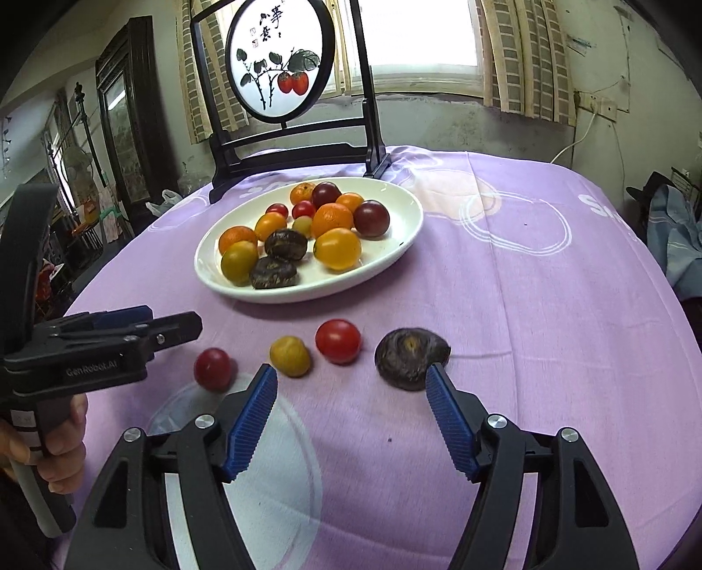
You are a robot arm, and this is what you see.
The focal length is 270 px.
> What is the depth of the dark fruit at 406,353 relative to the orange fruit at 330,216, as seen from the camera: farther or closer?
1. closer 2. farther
1
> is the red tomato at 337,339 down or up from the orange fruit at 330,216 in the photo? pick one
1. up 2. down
2
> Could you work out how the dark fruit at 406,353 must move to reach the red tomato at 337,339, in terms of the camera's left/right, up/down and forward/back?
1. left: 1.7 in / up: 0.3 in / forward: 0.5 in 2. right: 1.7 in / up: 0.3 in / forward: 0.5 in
1
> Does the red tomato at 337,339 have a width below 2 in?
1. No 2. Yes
2
